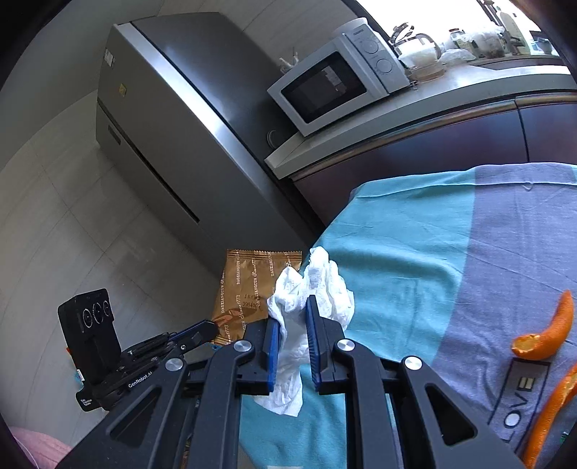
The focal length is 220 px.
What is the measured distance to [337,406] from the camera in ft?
0.506

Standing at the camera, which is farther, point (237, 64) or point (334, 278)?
point (237, 64)

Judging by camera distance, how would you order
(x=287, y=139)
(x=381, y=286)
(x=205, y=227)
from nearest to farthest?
(x=381, y=286) < (x=287, y=139) < (x=205, y=227)

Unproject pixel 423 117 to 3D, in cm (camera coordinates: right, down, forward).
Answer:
(30.8, -30.5, 37.4)

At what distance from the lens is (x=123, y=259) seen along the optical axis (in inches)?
43.87

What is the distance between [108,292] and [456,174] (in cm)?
161.4

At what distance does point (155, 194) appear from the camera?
1050mm

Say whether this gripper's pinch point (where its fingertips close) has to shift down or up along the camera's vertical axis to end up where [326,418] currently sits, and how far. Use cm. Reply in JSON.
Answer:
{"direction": "down", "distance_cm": 11.0}

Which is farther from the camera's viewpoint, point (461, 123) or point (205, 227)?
point (205, 227)

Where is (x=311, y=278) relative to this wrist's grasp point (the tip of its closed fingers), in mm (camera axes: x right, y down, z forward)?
(12, -19, 4)

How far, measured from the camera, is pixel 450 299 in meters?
0.157

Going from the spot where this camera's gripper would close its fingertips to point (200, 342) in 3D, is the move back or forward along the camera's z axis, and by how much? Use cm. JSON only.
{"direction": "forward", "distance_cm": 6.3}

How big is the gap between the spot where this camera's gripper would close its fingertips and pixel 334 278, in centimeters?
3.5

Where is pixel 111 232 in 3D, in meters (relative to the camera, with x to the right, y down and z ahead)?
(-1.134, -0.115, 1.064)

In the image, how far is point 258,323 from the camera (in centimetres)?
10.2

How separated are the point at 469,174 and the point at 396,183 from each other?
13.5 cm

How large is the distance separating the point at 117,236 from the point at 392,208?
4.846 ft

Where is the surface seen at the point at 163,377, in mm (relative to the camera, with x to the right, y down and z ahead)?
(-44, 45, 59)

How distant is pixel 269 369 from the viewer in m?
0.074

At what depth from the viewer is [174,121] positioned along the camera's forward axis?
0.591 meters

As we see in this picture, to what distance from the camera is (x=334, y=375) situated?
0.226ft

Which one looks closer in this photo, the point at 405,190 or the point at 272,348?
the point at 272,348

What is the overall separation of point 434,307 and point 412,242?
9.4 cm

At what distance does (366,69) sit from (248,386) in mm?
749

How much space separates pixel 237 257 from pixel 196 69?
773 millimetres

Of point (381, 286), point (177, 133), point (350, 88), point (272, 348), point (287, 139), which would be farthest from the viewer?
point (287, 139)

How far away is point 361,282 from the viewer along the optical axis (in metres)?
0.247
